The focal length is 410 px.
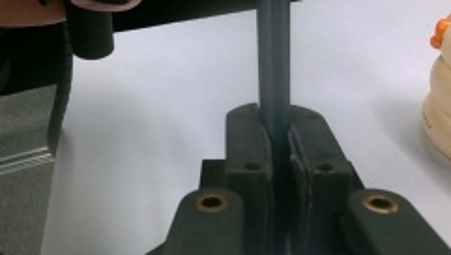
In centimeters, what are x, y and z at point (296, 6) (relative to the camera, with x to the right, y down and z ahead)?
(9.6, -16.2, 53.8)

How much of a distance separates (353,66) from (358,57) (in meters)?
0.019

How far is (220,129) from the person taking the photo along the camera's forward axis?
349 mm

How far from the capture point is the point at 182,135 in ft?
1.145

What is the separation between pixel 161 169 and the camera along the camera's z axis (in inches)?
12.57

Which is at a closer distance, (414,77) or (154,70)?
(414,77)

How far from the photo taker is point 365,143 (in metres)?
0.318

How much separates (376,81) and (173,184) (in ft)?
0.706

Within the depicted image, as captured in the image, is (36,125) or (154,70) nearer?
(154,70)

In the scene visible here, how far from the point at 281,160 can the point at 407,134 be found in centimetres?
26.6

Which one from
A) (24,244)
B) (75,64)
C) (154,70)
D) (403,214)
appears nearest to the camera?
(403,214)

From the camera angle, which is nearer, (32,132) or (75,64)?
(75,64)

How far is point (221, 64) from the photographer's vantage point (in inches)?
17.15

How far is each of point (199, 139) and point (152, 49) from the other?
182mm

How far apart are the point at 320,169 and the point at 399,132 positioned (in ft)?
0.902

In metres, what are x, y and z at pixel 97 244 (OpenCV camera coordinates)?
(-0.083, 0.077, 0.271)

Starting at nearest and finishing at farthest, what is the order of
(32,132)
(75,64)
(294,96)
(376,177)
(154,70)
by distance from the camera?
(376,177) → (294,96) → (154,70) → (75,64) → (32,132)

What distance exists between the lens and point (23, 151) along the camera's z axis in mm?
1513

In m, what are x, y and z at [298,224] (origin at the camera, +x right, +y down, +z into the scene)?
(0.014, 0.019, 0.080)

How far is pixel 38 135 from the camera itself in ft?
5.182

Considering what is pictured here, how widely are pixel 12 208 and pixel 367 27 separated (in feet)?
4.014

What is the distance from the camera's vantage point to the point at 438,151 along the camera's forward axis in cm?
30.2

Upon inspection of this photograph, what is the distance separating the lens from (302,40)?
461 mm
